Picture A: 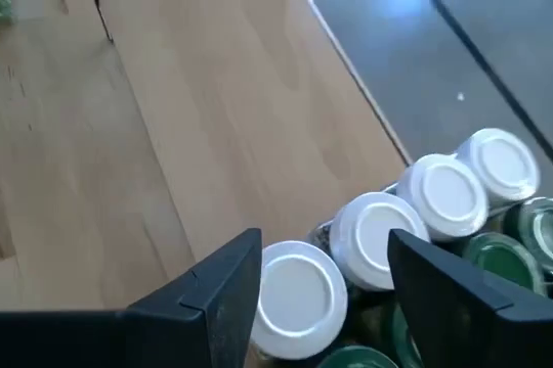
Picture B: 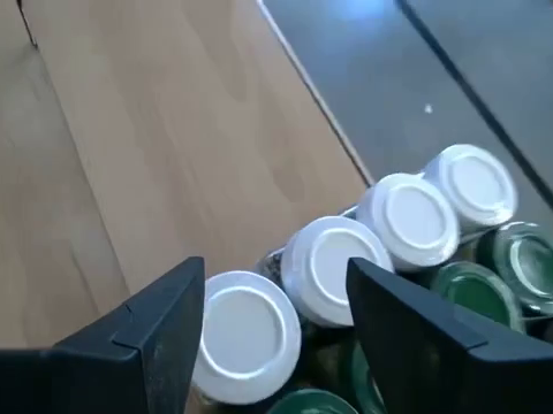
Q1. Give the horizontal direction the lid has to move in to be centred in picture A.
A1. Left

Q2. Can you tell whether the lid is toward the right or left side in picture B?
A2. Right

